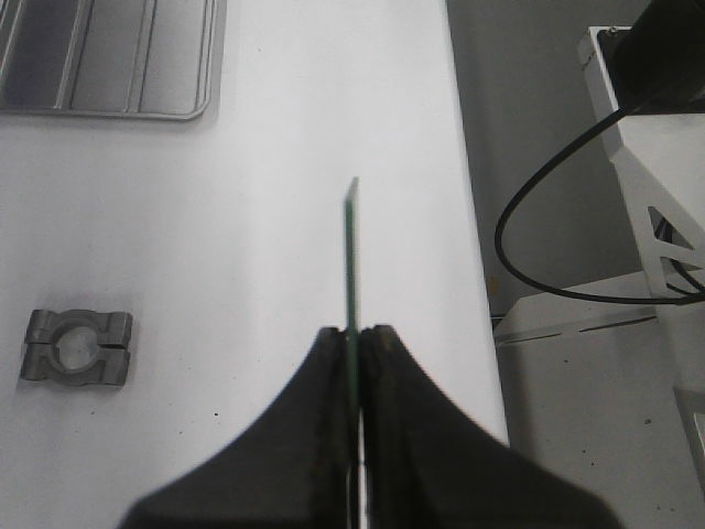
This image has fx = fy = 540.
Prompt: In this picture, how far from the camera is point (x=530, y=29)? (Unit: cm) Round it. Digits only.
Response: 135

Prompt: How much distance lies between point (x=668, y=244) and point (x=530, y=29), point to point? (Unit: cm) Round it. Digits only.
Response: 113

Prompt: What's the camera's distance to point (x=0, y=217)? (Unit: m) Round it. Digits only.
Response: 0.33

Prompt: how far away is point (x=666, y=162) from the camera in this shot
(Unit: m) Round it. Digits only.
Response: 0.37

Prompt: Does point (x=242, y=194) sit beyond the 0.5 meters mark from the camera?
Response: Nope

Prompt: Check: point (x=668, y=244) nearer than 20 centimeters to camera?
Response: Nope

